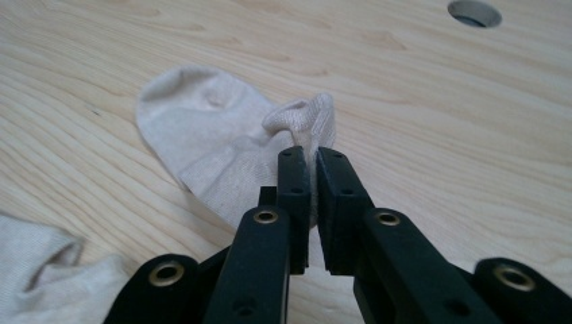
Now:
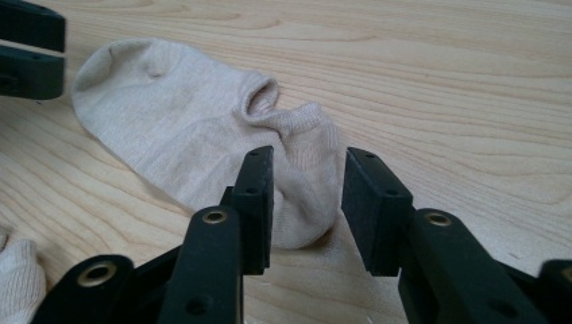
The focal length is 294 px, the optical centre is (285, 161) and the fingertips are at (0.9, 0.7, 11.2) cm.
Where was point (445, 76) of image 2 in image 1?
[466, 147]
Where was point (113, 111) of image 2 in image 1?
[174, 130]
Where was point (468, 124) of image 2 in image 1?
[484, 192]
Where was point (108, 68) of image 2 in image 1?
[174, 87]
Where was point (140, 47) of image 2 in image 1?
[206, 75]
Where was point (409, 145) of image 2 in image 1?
[441, 204]
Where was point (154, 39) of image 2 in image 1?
[219, 71]
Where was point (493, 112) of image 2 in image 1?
[501, 184]
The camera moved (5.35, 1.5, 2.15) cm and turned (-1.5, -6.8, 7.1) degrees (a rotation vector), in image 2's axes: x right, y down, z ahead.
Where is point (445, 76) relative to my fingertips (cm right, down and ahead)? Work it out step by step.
Same point in image 1: (466, 147)
Lens distortion: small
Corrected for the turn = (466, 147) rotated by (1.5, 6.8, -7.1) degrees = (515, 111)
Parallax in x = 515 - 445 = 70 px
Pixels from centre = 515 - 285 = 230 px
Depth = (focal length * move right - pixels from centre * move ahead) / parallax = (294 * 5.35 - 230 * 2.15) / 70 = (1572.9 - 494.5) / 70 = 1078.4 / 70 = 15.4 cm
Right of the camera = (x - centre x) * depth / focal length = (445 - 285) * 15.4 / 294 = 8.4 cm
Down from the camera = (y - centre y) * depth / focal length = (76 - 161) * 15.4 / 294 = -4.5 cm
Offset = (right, down, depth) - fingertips = (8.4, -4.5, 15.4) - (0.9, 0.7, 11.2) = (7.5, -5.2, 4.2) cm
Between the fingers? no
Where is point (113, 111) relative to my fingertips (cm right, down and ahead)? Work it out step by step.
Same point in image 1: (174, 130)
Lens distortion: small
Corrected for the turn = (174, 130) rotated by (1.5, 6.8, -7.1) degrees = (209, 135)
Parallax in x = 209 - 113 = 96 px
Pixels from centre = 209 - 285 = -76 px
Depth = (focal length * move right - pixels from centre * move ahead) / parallax = (294 * 5.35 - (-76) * 2.15) / 96 = (1572.9 - (-163.4)) / 96 = 1736.3 / 96 = 18.1 cm
Right of the camera = (x - centre x) * depth / focal length = (113 - 285) * 18.1 / 294 = -10.6 cm
Down from the camera = (y - centre y) * depth / focal length = (111 - 161) * 18.1 / 294 = -3.1 cm
Offset = (right, down, depth) - fingertips = (-10.6, -3.1, 18.1) - (0.9, 0.7, 11.2) = (-11.5, -3.8, 6.9) cm
Between the fingers? no
